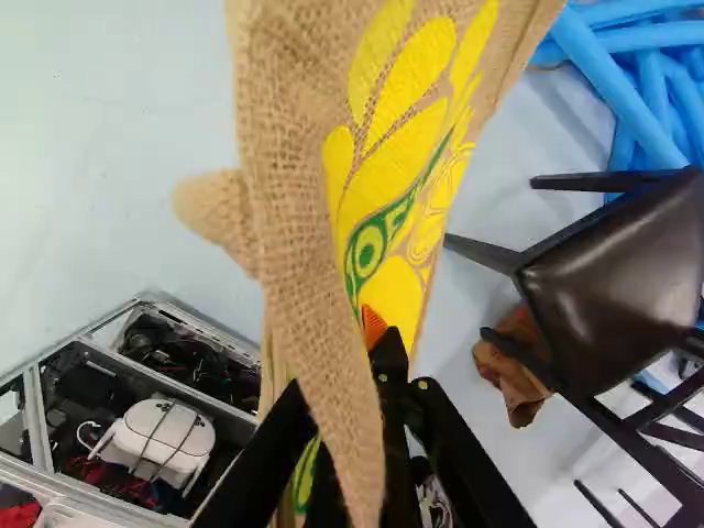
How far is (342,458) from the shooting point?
0.09 meters

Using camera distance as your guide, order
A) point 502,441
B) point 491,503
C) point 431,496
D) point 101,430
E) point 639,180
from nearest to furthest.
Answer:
1. point 491,503
2. point 101,430
3. point 639,180
4. point 431,496
5. point 502,441

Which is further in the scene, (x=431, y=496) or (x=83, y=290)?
(x=431, y=496)

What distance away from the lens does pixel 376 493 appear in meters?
0.09

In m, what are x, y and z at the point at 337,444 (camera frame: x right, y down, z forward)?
(-0.009, 0.060, 0.093)

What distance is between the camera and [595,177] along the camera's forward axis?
66.4 cm

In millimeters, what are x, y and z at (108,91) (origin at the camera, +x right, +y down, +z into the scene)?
(-649, -469, 642)

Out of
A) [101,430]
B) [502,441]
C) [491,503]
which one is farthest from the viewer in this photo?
[502,441]

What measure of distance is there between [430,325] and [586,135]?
83.5 centimetres

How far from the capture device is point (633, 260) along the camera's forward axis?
0.50m

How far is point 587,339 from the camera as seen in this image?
1.785ft

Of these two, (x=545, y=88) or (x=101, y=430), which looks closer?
(x=101, y=430)

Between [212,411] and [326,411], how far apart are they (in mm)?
627

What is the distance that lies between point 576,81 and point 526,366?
0.91 metres

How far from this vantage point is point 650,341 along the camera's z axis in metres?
0.59

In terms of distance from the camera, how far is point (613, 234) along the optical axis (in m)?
0.48

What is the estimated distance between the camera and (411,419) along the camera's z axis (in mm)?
123

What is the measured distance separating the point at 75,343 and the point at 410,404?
2.217ft

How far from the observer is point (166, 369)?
2.298ft

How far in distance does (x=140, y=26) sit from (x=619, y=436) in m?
1.44

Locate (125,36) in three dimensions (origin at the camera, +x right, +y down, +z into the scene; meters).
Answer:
(-0.585, -0.591, 0.614)

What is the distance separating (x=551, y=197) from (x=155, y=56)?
1244 mm

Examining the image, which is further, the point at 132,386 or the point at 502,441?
the point at 502,441
